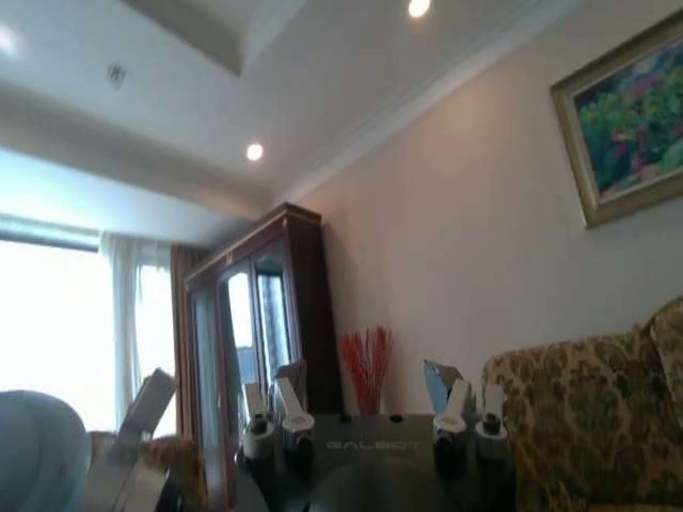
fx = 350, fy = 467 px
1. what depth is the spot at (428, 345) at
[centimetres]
The depth is 229.0 cm.
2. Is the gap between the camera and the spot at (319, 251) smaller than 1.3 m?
no
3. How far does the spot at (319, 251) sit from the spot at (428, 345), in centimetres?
Straight line: 107.5 cm.
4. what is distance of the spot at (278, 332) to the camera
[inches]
Depth: 106.5 in.
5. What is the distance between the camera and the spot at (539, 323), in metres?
Depth: 1.907 m.
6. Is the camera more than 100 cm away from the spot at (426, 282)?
yes
